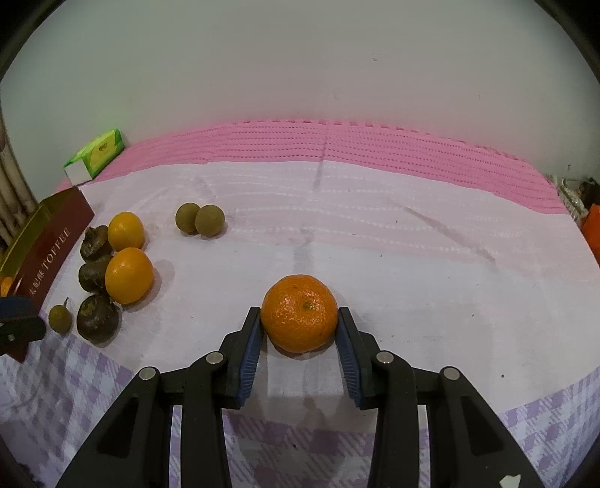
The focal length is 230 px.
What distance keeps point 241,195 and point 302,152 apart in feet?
0.345

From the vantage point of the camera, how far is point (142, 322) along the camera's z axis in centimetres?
12.7

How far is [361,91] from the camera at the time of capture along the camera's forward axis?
0.943ft

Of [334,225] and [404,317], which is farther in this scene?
[334,225]

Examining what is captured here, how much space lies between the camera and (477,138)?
11.30 inches

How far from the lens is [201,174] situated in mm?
244

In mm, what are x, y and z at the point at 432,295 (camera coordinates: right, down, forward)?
(88, 27, 131)

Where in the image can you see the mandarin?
[299,314]

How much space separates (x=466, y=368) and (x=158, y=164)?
1.367 ft

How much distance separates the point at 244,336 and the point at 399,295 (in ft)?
0.315

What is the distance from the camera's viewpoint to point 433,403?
60mm

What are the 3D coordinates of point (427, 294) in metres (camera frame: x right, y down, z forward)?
(0.084, 0.026, 0.132)

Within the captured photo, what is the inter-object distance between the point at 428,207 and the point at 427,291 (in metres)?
0.095

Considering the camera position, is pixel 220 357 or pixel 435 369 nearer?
pixel 220 357

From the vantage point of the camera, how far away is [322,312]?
103mm

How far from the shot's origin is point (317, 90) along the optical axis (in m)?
0.298

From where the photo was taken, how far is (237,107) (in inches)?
13.06

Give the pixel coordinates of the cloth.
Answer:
[375, 240]

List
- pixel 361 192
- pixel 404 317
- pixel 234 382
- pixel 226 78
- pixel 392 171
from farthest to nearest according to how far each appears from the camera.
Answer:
pixel 226 78
pixel 392 171
pixel 361 192
pixel 404 317
pixel 234 382
